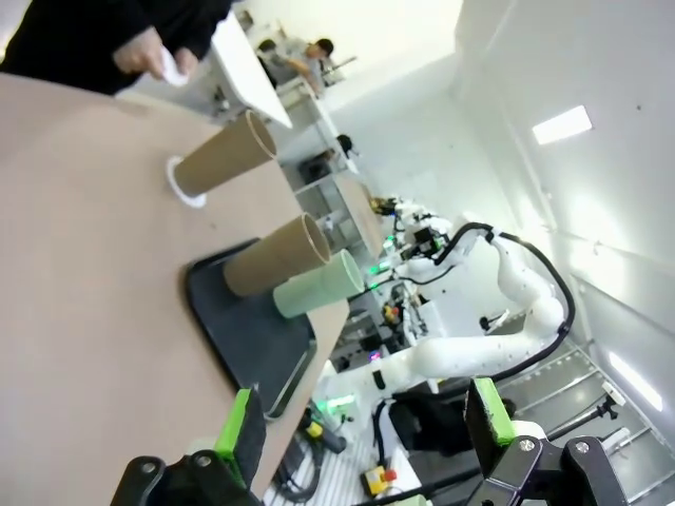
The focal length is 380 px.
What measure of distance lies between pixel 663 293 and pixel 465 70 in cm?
314.4

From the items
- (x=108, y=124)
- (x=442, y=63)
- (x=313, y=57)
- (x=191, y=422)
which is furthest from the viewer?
(x=442, y=63)

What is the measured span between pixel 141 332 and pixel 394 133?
511.4cm

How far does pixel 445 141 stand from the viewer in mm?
4944

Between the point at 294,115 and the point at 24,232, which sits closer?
the point at 24,232

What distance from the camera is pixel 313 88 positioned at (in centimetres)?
346.3

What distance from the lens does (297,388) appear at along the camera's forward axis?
2.132 ft

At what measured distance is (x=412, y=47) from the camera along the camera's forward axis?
3451 millimetres

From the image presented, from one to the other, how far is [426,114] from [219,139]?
16.215 feet

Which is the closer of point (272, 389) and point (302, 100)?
point (272, 389)

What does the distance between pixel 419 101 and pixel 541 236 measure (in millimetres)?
2317

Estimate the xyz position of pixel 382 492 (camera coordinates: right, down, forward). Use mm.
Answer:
(137, 703, 1005)

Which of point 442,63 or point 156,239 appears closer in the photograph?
point 156,239

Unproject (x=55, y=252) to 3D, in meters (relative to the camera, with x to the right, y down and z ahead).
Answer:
(-0.277, -0.006, 0.309)

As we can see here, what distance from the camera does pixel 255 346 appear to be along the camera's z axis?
1.952ft

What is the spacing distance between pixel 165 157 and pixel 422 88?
4267mm

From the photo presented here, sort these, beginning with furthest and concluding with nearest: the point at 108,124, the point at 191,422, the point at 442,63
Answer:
the point at 442,63, the point at 108,124, the point at 191,422

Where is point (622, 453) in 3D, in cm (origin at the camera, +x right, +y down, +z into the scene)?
(242.4, 165.2, 229.2)

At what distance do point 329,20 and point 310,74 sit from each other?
61.46 inches

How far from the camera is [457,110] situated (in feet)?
15.856

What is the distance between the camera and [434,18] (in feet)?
13.005

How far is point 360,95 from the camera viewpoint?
143.21 inches

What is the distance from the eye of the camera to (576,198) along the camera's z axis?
2940 mm
